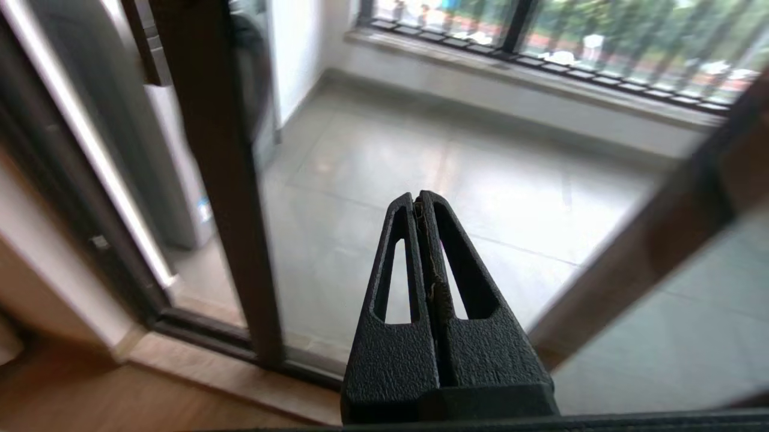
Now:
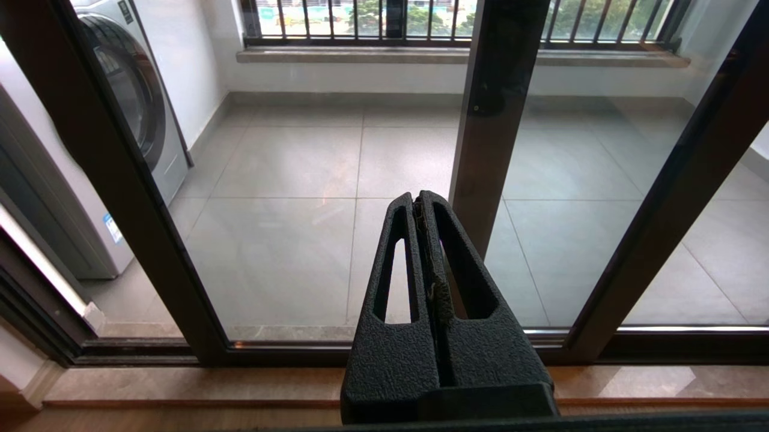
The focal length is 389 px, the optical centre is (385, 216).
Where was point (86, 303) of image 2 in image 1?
[172, 275]
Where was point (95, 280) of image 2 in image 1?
[178, 246]
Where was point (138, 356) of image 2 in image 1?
[206, 338]
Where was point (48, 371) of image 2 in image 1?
[135, 333]
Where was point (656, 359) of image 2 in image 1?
out of view
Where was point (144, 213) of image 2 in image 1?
[252, 271]
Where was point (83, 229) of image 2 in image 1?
[181, 208]
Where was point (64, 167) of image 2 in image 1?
[178, 157]
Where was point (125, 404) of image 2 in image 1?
[190, 381]
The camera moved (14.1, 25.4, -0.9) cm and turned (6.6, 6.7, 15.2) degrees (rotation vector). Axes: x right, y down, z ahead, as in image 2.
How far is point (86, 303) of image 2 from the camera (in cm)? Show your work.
Same point in image 1: (172, 275)
Lens distortion: small
With the camera's turn undone = (172, 275) rotated by (-6.6, -6.7, -15.2) degrees = (133, 395)
Shift in y = 395 − 303 = 92 px
Pixels from centre = 395 − 216 = 179 px
Depth = (focal length × move down − pixels from centre × move ahead) / shift = (389 × 25.4 − 179 × (-0.9)) / 92 = (9880.6 − (-161.1)) / 92 = 10041.7 / 92 = 109.1 cm
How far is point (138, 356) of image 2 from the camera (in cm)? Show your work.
Same point in image 1: (206, 338)
Lens distortion: small
With the camera's turn undone = (206, 338) rotated by (-6.6, -6.7, -15.2) degrees = (187, 453)
Shift in y = 453 − 356 = 97 px
Pixels from centre = 453 − 216 = 237 px
Depth = (focal length × move down − pixels from centre × move ahead) / shift = (389 × 25.4 − 237 × (-0.9)) / 97 = (9880.6 − (-213.3)) / 97 = 10093.9 / 97 = 104.1 cm
